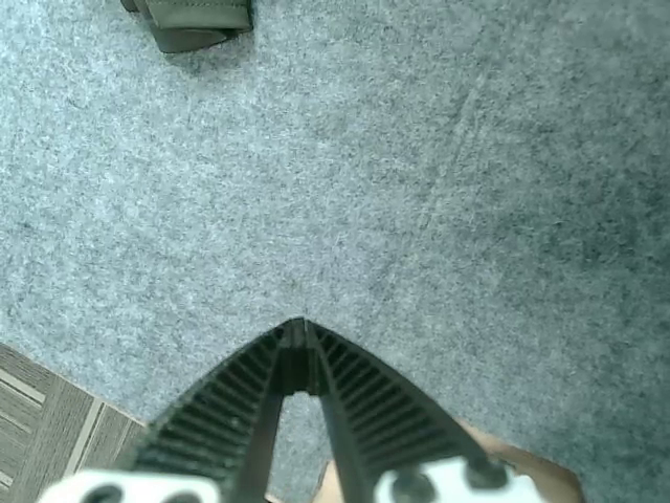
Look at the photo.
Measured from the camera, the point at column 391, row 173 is 25.0 centimeters away.
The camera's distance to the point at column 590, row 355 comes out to 23.3 centimeters.
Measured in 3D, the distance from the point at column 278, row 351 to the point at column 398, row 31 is 19.5 centimeters.
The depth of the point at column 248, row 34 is 26.3 centimeters.
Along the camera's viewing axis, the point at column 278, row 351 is 11.8 centimeters out.
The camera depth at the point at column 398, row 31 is 24.6 centimeters.
